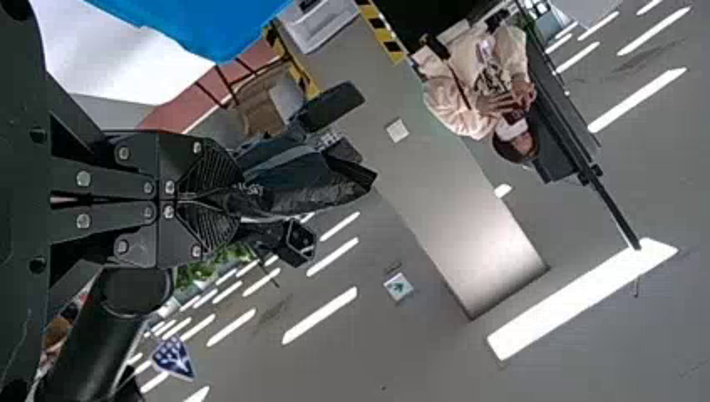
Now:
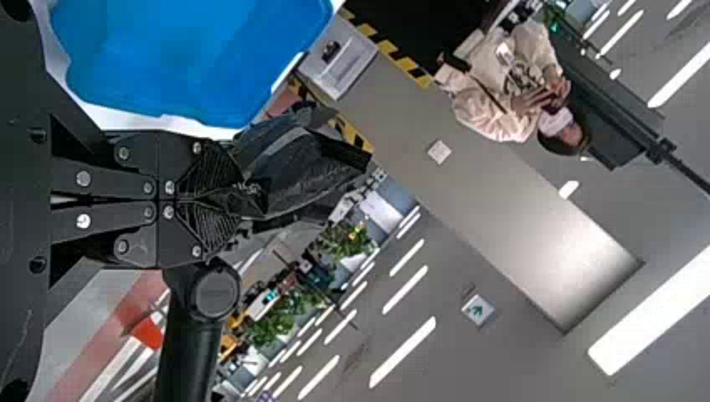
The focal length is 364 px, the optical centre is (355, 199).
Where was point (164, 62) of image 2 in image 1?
out of view
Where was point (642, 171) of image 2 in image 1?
[569, 188]
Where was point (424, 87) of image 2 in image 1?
[396, 63]
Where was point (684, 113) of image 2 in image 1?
[610, 144]
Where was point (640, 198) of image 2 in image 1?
[559, 211]
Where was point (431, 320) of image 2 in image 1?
[352, 290]
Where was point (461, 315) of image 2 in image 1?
[382, 289]
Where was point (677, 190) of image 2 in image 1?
[590, 210]
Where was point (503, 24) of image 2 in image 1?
[489, 20]
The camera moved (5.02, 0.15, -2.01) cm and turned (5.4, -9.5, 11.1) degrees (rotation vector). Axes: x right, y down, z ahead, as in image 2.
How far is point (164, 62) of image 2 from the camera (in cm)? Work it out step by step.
Match in image 1: out of view, so can't triangulate
Estimated depth ≈ 44.8 cm
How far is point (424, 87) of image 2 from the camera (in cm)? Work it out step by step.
Match in image 1: (396, 63)
Lens distortion: small
Without the rotation = (396, 63) rotated by (-5.4, 9.5, -11.1) degrees = (432, 87)
Parallax in x = 432 - 424 = 8 px, too small to triangulate
Estimated depth ≈ 246.0 cm
